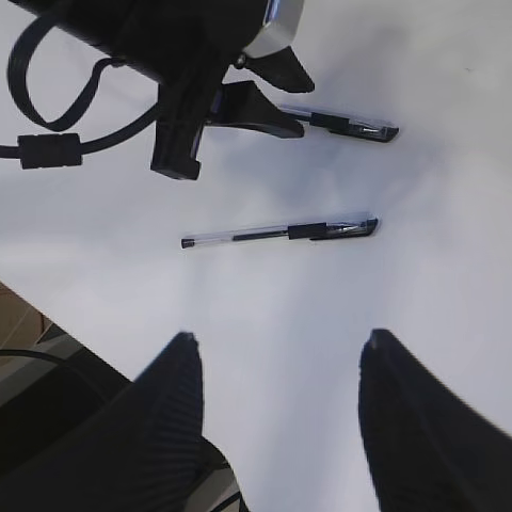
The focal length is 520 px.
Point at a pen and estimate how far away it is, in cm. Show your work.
Position in the image: (355, 228)
Endpoints: (181, 244), (377, 226)
Size in pixels = sqrt((377 - 181)**2 + (244 - 226)**2) = 197 px
True size ~ 15.0 cm
Depth = focal length * true size / size in pixels = 520 * 15.0 / 197 = 39.6 cm
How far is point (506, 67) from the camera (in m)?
0.404
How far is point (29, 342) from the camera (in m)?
1.188
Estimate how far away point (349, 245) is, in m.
0.398
